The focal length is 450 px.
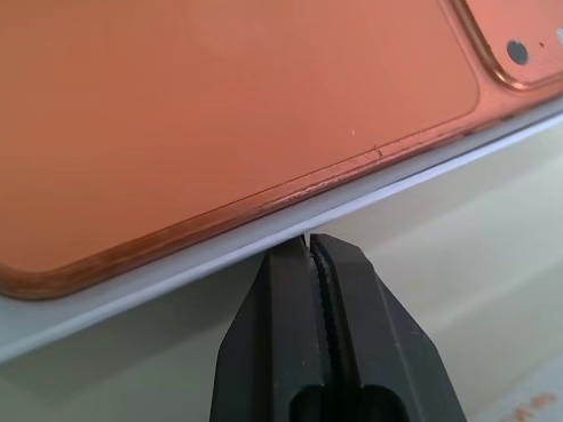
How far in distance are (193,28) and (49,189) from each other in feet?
0.13

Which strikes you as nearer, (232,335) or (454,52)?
(232,335)

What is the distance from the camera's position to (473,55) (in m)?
0.11

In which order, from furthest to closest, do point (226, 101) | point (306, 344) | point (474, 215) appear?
point (474, 215), point (226, 101), point (306, 344)

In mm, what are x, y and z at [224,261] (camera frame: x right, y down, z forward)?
(-10, 9, 80)

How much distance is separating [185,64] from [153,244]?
3.5cm

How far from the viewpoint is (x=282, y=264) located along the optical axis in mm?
77

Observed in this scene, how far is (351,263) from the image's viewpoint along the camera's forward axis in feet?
0.25

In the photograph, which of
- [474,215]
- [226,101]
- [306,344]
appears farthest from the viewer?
[474,215]

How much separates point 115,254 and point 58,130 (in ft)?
0.08

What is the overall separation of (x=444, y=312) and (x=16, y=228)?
0.328 feet

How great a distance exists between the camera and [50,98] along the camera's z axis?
7.6cm

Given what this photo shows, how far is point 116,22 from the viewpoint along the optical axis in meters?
0.08

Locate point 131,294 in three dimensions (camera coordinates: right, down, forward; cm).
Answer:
(-2.5, 1.4, 7.4)

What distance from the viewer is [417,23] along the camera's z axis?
0.349 ft

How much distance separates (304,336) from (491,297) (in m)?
0.08

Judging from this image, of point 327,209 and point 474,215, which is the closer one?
point 327,209

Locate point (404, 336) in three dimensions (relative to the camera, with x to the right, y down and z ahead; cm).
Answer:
(1.8, 1.8, 6.6)

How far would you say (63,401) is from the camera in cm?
8.4

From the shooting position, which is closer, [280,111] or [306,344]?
[306,344]

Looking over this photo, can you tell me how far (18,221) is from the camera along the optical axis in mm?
70

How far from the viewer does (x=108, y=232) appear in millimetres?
74
